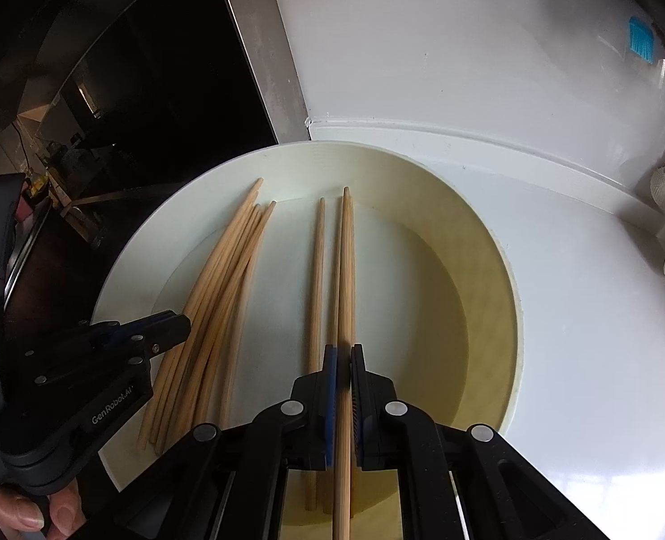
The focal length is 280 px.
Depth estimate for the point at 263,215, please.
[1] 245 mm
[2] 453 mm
[1]
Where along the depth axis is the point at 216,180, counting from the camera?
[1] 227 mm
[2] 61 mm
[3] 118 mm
[1]
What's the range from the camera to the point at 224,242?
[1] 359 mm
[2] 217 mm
[2]
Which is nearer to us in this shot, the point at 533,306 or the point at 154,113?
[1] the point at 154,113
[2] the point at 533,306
[2]
